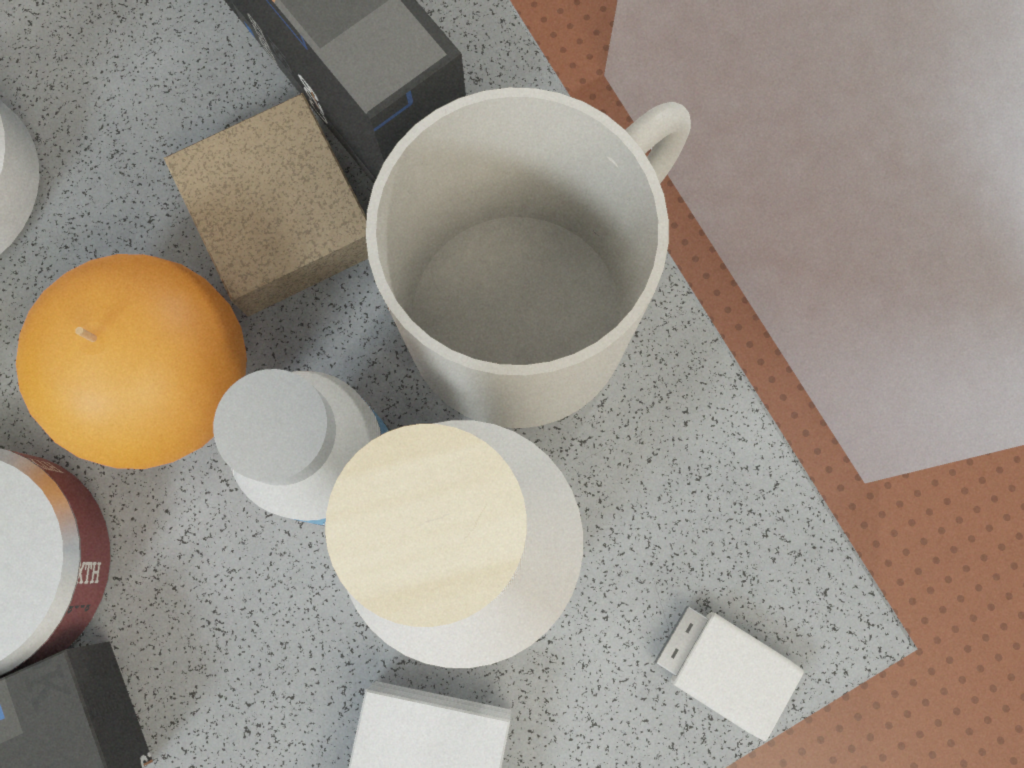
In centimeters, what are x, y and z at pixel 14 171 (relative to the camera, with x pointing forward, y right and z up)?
(37.4, -19.6, 8.4)

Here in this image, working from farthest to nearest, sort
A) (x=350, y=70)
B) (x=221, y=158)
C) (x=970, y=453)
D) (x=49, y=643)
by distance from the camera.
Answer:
(x=970, y=453), (x=221, y=158), (x=49, y=643), (x=350, y=70)

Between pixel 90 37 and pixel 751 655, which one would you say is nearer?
pixel 751 655

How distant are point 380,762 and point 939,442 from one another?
2.236ft

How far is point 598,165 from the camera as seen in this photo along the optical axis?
0.32 meters

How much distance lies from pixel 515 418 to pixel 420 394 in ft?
0.15

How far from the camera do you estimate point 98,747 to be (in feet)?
1.05

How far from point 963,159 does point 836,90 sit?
0.426 feet

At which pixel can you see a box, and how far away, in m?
(271, 205), 0.369 m

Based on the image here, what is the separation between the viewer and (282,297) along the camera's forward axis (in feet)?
1.26

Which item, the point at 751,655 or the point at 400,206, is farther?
the point at 751,655

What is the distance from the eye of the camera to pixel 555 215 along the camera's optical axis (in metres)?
0.38

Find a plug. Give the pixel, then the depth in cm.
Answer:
[729, 671], 34.9 cm

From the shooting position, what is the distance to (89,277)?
321 mm

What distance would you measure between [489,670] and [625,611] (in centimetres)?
5.6

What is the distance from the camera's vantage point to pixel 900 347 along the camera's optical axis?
32.61 inches

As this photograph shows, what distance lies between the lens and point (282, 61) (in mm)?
385

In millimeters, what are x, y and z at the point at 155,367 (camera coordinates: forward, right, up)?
(314, -118, 5)

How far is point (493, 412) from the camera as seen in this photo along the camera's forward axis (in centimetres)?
34.5
